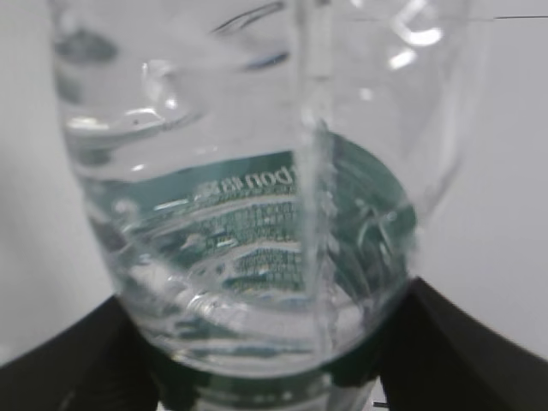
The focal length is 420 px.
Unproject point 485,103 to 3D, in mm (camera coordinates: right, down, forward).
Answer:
(154, -64, 311)

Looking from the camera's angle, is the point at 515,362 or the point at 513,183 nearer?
the point at 515,362

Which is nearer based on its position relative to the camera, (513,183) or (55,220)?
(55,220)

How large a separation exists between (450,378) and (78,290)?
0.648 feet

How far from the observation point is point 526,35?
0.304 metres

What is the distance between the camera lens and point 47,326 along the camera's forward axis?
193 millimetres

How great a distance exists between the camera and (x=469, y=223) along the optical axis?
312mm

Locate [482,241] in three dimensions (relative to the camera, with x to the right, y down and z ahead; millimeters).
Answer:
(150, 37, 308)

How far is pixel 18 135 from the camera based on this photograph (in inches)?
6.95

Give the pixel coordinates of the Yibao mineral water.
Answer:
(258,215)

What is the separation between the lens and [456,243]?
315 mm

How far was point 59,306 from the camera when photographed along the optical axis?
0.202 metres

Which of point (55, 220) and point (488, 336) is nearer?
point (488, 336)

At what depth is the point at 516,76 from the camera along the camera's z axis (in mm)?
304

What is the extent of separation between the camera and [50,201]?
0.197m

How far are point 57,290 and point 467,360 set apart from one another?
19.0 centimetres

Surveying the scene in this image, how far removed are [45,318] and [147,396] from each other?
125 mm
